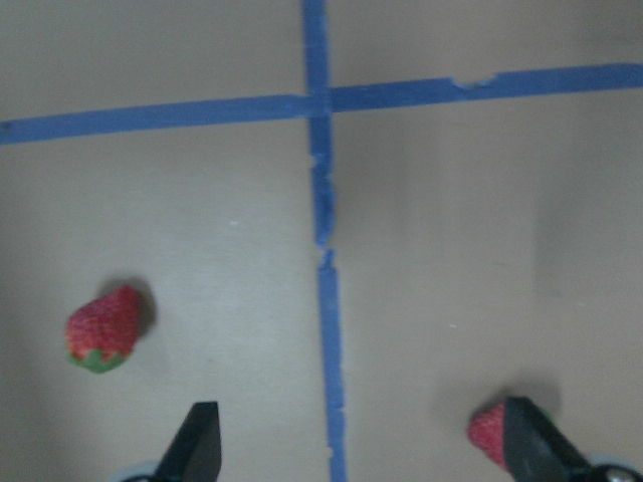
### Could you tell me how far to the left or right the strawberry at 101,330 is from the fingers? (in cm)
left: 11.1 cm

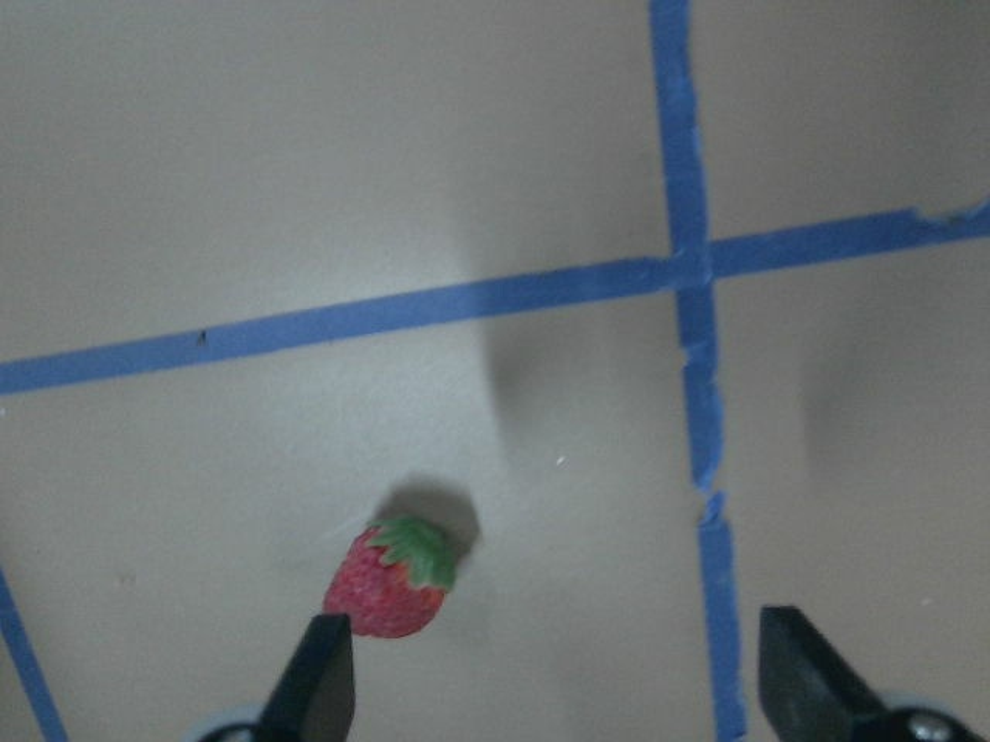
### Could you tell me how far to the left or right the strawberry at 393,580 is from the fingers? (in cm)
left: 4.2 cm

